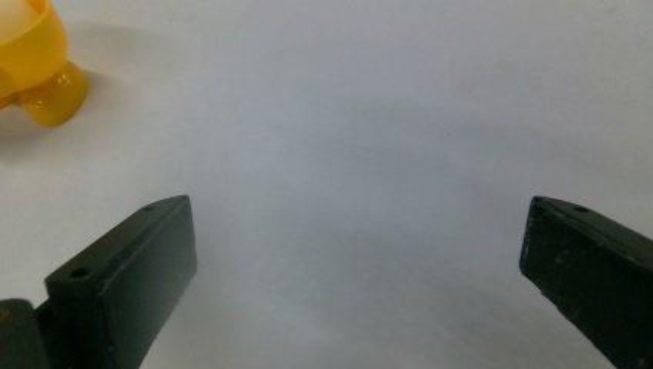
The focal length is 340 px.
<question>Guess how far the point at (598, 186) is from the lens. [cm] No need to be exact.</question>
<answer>14 centimetres</answer>
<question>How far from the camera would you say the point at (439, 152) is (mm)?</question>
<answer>163 millimetres</answer>
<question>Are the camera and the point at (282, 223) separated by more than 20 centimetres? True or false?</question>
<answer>false</answer>
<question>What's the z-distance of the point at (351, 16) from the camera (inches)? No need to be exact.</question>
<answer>9 inches</answer>
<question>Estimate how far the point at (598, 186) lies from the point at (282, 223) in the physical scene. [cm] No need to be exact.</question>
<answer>14 centimetres</answer>
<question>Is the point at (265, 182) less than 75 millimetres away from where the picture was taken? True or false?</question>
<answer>false</answer>
